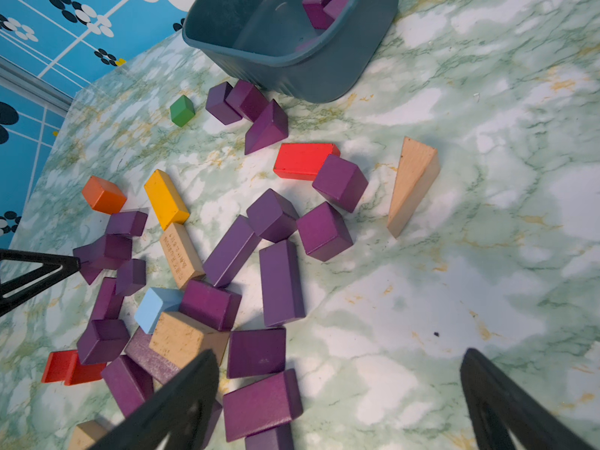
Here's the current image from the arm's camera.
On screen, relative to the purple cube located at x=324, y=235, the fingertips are lower.
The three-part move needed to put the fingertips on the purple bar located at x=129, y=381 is 7.3 inches to the left, 5.3 inches down and 3.1 inches forward.
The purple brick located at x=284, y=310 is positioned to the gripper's left.
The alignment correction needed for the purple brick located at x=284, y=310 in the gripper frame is 1.5 inches to the left and 2.1 inches down.
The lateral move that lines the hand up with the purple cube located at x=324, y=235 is 0.3 inches to the left.
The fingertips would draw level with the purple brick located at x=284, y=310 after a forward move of 3.1 inches.
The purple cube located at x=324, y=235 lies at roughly 7.1 inches from the camera.
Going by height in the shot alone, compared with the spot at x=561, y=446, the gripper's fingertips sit higher.
